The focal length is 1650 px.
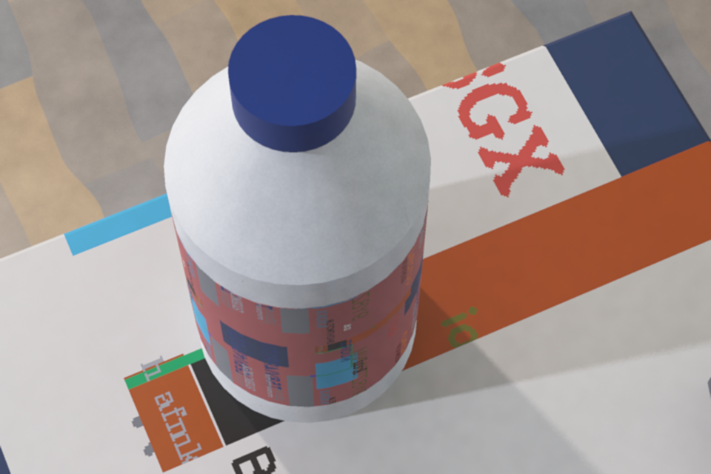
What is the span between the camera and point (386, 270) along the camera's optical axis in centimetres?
42.5

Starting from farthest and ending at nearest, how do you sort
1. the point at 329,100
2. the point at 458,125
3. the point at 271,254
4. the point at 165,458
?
1. the point at 458,125
2. the point at 165,458
3. the point at 271,254
4. the point at 329,100

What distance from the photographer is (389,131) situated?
412 mm

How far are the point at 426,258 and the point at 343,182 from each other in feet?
0.443

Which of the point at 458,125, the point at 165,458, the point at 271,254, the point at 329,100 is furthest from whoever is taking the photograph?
the point at 458,125

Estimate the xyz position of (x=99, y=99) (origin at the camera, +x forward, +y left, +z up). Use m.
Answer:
(1.352, 0.210, 0.113)

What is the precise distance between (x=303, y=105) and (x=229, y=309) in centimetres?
8.1

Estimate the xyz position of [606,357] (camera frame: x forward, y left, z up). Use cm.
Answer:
(51.7, -7.9, -3.8)

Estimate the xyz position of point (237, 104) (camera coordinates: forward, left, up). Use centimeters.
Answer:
(38.3, 2.7, 3.1)

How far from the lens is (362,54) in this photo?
1.371 meters

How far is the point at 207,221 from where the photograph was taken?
1.351ft

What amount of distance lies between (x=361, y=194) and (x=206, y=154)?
40mm

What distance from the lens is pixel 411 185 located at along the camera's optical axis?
0.417 m

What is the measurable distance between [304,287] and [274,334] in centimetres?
3.4

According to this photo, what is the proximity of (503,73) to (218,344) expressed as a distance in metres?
0.151

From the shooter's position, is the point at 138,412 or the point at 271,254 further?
the point at 138,412

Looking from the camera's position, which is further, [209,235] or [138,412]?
[138,412]

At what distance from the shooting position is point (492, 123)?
1.814 ft

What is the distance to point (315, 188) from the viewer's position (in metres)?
0.399

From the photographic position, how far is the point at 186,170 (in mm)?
416

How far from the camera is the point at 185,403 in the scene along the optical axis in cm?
51.1

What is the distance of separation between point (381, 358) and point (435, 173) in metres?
0.087

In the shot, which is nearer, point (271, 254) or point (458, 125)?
point (271, 254)
